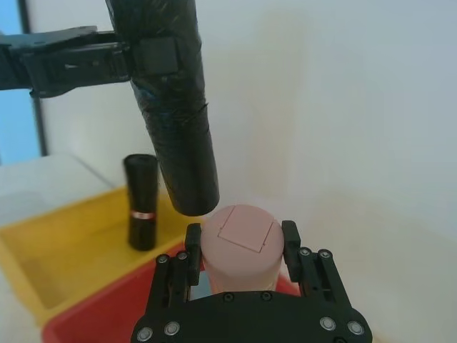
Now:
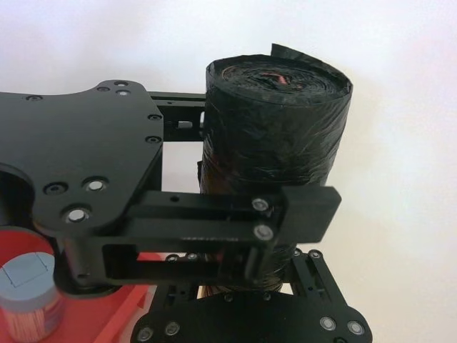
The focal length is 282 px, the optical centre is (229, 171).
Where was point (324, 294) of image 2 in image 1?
on the gripper
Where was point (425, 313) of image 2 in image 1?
out of view
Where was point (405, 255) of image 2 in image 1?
out of view
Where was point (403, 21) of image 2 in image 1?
out of view
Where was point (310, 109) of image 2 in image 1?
out of view
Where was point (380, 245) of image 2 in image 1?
out of view
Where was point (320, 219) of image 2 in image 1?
on the gripper
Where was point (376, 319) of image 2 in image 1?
out of view
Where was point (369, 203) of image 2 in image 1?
out of view
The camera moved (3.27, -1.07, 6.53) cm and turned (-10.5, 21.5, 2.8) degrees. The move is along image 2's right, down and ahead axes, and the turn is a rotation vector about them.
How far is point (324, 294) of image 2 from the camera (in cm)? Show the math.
Same point in image 1: it moves with the camera, so can't triangulate
Depth by eye ~ 12.5 cm
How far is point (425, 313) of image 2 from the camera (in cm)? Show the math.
Same point in image 1: out of view, so can't triangulate
Depth by eye ~ 24.8 cm
